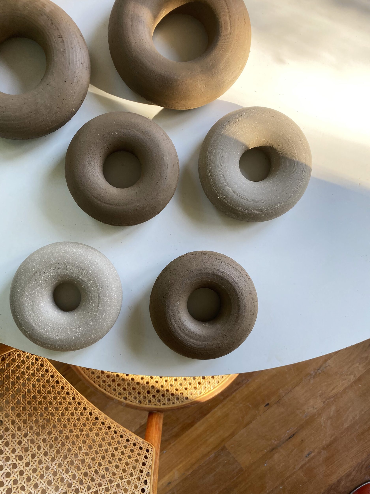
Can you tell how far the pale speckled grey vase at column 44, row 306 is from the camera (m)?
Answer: It's 0.693 m away.
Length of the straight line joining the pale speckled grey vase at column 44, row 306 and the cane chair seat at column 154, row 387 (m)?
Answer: Approximately 0.238 m.
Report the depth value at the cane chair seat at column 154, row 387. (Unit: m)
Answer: About 0.785 m from the camera.
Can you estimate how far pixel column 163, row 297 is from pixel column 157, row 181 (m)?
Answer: Straight line: 0.174 m.
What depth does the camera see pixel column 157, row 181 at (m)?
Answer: Somewhere near 0.695 m.
